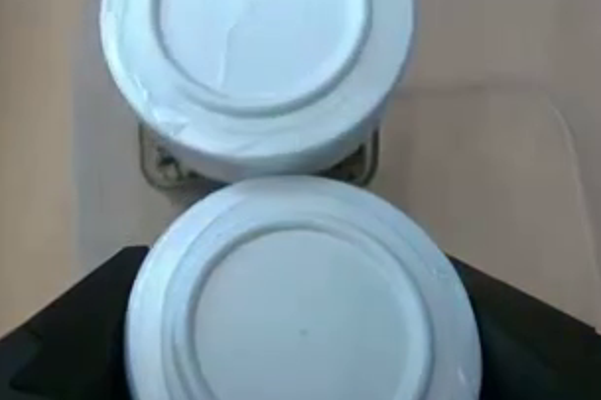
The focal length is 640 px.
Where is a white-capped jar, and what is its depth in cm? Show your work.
Pixel: (261, 10)
Endpoints: (103, 42), (412, 8)
Size in the image = sqrt((412 - 103)^2 + (42 - 8)^2) = 311 px
Real size: about 4.1 cm
Depth = focal length * real size / size in the image = 640 * 4.1 / 311 = 8.4 cm
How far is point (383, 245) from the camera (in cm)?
8.0
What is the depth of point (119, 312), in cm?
8.2
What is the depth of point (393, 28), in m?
0.082
